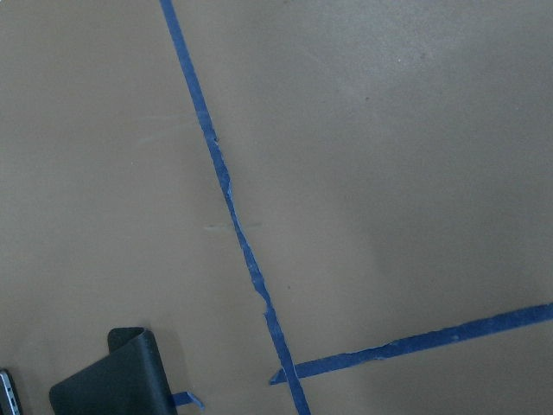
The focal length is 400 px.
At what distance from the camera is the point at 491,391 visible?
23.9cm

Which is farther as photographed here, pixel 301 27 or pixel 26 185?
pixel 26 185

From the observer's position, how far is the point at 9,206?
0.394 m

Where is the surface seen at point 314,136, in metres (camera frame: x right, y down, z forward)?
(0.026, -0.049, 0.277)

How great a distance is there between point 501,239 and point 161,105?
263 mm

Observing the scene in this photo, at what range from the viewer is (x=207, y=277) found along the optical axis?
0.310 metres

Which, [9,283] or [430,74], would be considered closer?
[430,74]

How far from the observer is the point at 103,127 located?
34.7 centimetres

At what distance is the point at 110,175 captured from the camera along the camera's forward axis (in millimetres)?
345

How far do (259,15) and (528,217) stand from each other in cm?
22.3

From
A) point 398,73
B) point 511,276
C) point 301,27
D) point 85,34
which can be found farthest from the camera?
point 85,34

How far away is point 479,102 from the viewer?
238 mm

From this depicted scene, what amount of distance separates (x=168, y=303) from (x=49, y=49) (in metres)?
0.259

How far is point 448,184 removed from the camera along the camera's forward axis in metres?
0.246

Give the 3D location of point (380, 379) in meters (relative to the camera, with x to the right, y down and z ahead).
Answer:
(0.068, 0.114, 0.263)

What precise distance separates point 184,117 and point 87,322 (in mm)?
203

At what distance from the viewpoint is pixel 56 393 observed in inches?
14.56

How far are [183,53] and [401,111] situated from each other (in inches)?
6.89

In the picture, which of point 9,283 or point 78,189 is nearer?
point 78,189

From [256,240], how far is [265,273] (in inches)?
0.98

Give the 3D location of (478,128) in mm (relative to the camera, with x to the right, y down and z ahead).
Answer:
(120, -47, 239)

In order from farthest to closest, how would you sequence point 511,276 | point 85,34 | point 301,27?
point 85,34
point 301,27
point 511,276

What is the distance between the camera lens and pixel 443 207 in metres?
0.247
